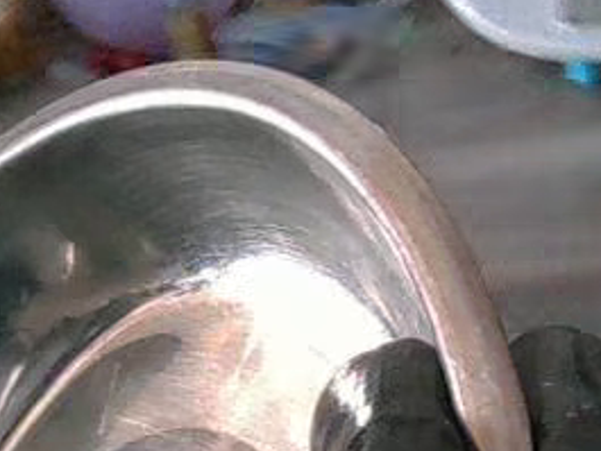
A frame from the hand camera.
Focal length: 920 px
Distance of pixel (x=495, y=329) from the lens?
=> It's roughly 84 mm from the lens.
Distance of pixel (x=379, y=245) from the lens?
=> It's roughly 103 mm from the lens.
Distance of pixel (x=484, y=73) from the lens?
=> It's roughly 480 mm from the lens.
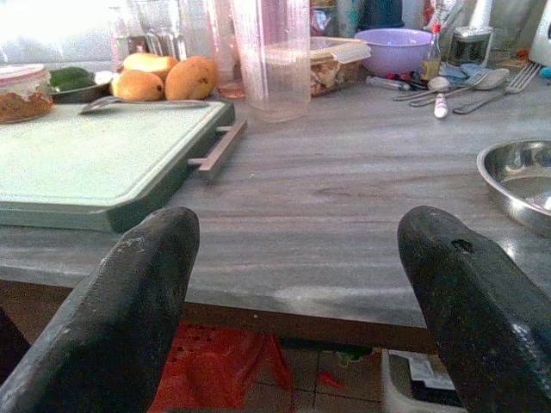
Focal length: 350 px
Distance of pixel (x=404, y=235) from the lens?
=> It's roughly 96 mm from the lens.
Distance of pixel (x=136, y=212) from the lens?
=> It's roughly 259 mm from the lens.
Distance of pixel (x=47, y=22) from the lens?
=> It's roughly 840 mm from the lens.
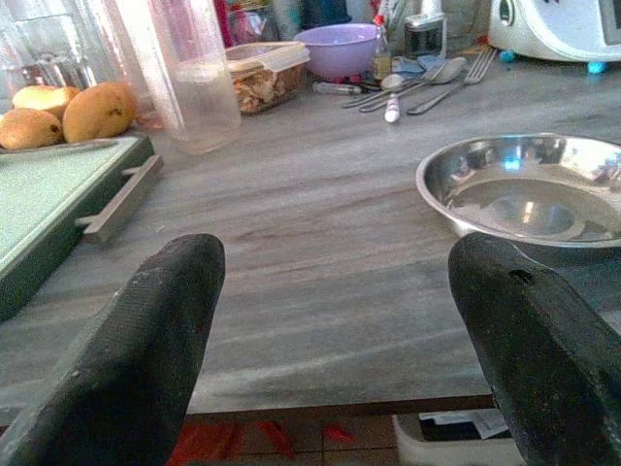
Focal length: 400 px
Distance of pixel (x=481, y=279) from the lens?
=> It's roughly 83 mm from the lens.
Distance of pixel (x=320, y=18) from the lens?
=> It's roughly 636 mm from the lens.
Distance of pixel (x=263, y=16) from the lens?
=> It's roughly 638 mm from the lens.
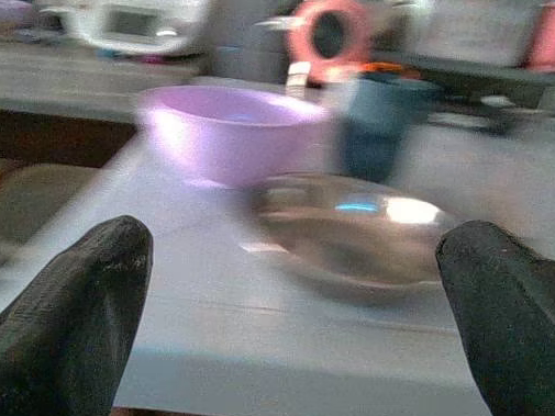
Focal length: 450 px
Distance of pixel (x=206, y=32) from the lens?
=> It's roughly 952 mm from the lens.
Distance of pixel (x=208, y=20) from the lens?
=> It's roughly 919 mm from the lens.
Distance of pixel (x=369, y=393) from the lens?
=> It's roughly 202 mm from the lens.
